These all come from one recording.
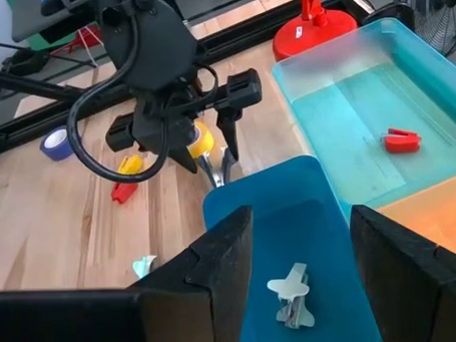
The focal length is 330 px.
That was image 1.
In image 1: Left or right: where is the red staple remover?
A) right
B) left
A
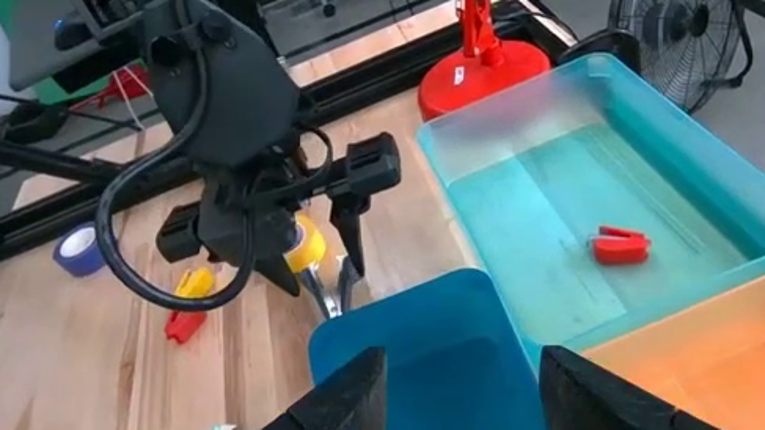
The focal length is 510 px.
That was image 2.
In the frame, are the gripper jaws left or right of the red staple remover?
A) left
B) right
A
